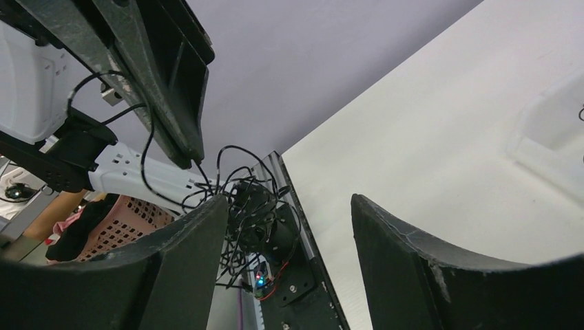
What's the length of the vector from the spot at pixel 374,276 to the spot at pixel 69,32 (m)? 0.166 metres
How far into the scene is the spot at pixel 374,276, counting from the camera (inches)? 4.2 inches
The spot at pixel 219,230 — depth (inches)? 5.2 inches
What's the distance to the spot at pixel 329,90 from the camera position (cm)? 73.1 centimetres
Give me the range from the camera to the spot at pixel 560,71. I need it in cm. 42.8 centimetres
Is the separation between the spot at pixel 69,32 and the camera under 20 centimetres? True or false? true
